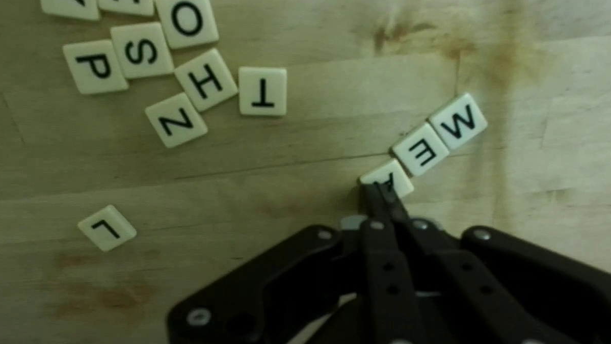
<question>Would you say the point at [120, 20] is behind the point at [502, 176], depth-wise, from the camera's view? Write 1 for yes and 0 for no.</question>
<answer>0</answer>
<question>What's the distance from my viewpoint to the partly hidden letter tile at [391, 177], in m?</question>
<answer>0.169</answer>
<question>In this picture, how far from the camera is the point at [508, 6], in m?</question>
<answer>0.142</answer>
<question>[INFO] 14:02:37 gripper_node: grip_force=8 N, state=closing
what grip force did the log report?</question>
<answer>8 N</answer>
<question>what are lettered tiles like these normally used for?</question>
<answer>Spelling words in word games</answer>
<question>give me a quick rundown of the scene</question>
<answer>A black gripper reaches in from the bottom and its tip is over a letter tile, next to tiles marked E and W. More tiles are clustered at the upper left, with an L tile on its own below them. Everything sits on a light wooden surface with some brownish stains.</answer>
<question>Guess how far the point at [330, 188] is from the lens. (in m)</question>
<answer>0.173</answer>
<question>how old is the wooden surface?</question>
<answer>Can't tell from a photo.</answer>
